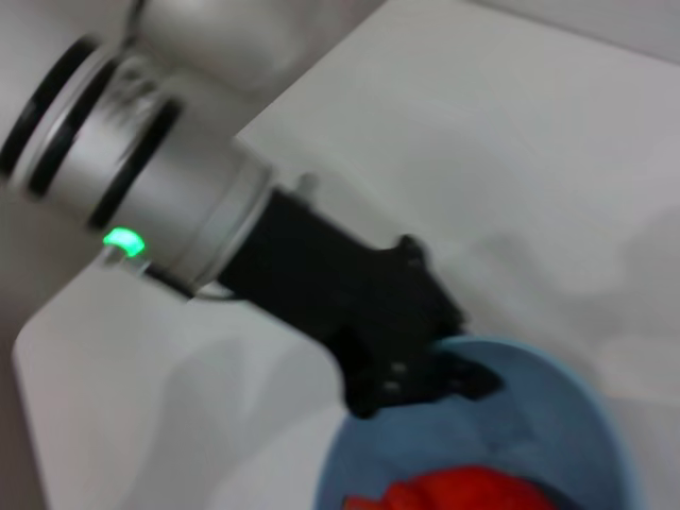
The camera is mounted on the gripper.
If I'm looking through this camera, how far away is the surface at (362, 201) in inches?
around 22.1 in
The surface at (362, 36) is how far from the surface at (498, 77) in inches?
around 8.3 in
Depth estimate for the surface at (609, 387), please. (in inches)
around 14.4 in
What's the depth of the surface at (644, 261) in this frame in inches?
around 15.8 in
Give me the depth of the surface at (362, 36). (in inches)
around 28.7 in
